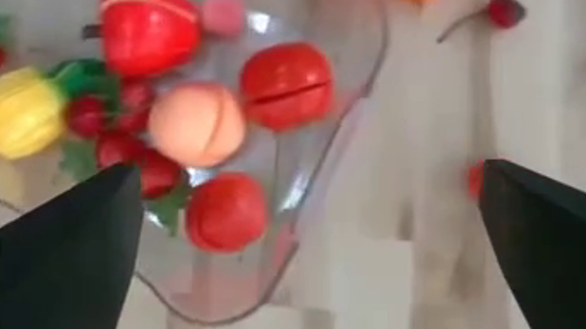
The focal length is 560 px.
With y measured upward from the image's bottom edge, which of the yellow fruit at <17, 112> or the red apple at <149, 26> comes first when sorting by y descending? the red apple
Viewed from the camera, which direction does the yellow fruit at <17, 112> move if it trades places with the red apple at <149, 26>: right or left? right
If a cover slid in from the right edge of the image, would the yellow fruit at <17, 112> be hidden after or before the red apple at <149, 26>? after
